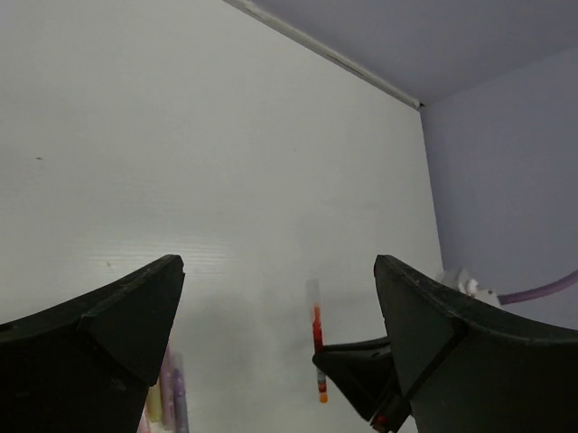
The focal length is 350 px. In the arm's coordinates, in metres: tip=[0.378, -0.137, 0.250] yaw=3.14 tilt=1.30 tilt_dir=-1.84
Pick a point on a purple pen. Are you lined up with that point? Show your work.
Purple pen: pixel (181, 415)
Spot straight below the gripper: (107, 298)
Error right in the picture ≈ 0.083 m
Error up in the picture ≈ -0.108 m
Picture right, in the arm's axes = (cos(yaw), sin(yaw)) = (cos(3.14), sin(3.14)) = (-1.000, 0.002)
Picture up, in the arm's axes = (-sin(yaw), cos(yaw)) = (-0.002, -1.000)
Move = error right × picture right + error up × picture up = 0.083 × (-1.000, 0.002) + (-0.108) × (-0.002, -1.000) = (-0.083, 0.108) m
Goal = tip + move = (0.378, -0.137) + (-0.083, 0.108) = (0.295, -0.029) m
Length of the move = √((-0.083)² + 0.108²) = 0.136 m
Lined up (within 0.02 m)? 0.136 ≥ 0.02, so no
